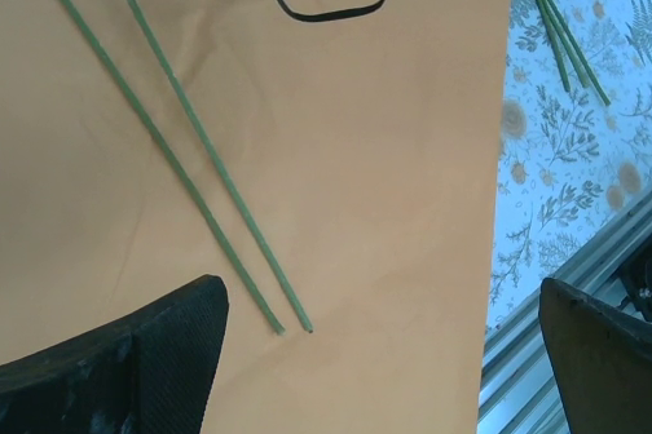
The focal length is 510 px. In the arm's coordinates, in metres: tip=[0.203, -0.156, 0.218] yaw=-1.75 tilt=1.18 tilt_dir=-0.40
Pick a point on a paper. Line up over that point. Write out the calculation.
Paper: at (353, 131)
Spot straight below the gripper: (229, 324)
Error right in the image ≈ 0.084 m
Error up in the image ≈ 0.153 m
Image right, in the arm's axes = (cos(yaw), sin(yaw)) = (cos(-1.75), sin(-1.75)) = (-0.178, -0.984)
Image up, in the arm's axes = (-sin(yaw), cos(yaw)) = (0.984, -0.178)
Move = error right × image right + error up × image up = 0.084 × (-0.178, -0.984) + 0.153 × (0.984, -0.178) = (0.136, -0.110) m
New position = tip + move = (0.203, -0.156) + (0.136, -0.110) = (0.339, -0.266) m
Distance to move = √(0.136² + (-0.110)²) = 0.175 m
Lined up already (within 0.02 m)? 0.175 ≥ 0.02, so no
